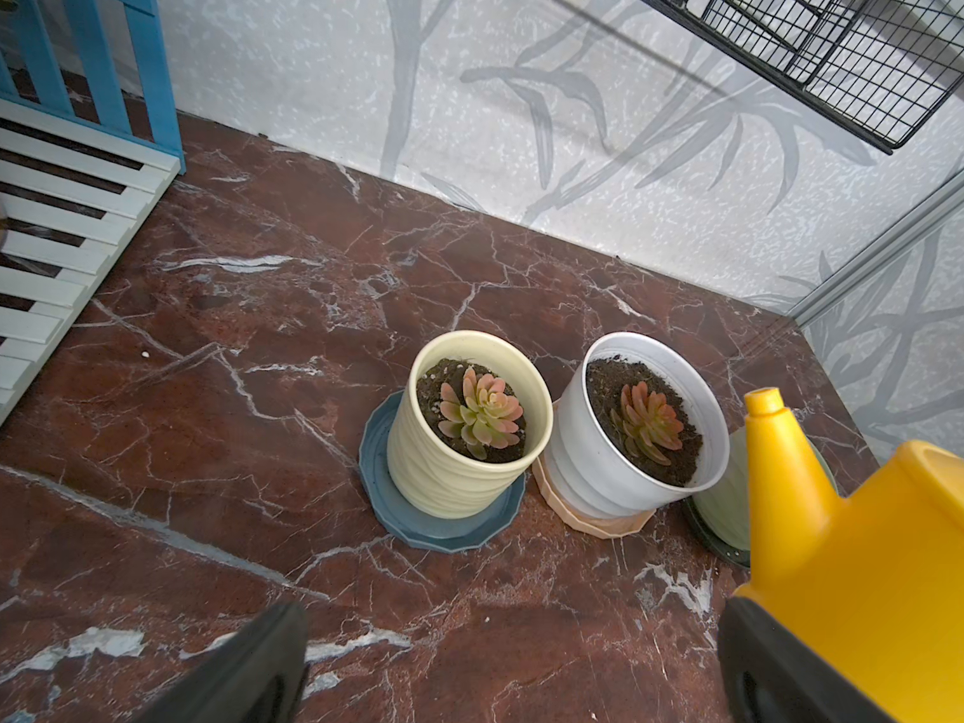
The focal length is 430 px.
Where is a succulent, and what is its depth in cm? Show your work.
Position in the image: (648, 424)
Edge pixels: (625, 438), (673, 409)
Span in the image = √((673 − 625)² + (438 − 409)²) = 56 px
Physical span ≈ 4.5 cm
Distance from the camera = focal length × physical span / span in the image = 430 × 4.5 / 56 = 34.6 cm
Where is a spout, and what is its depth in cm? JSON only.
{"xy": [792, 496], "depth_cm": 20.1}
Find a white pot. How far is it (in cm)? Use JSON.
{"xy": [449, 485], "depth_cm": 27.7}
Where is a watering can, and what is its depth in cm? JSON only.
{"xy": [932, 591], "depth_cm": 15.2}
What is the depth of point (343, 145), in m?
0.524
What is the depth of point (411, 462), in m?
0.283
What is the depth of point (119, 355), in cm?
30.2
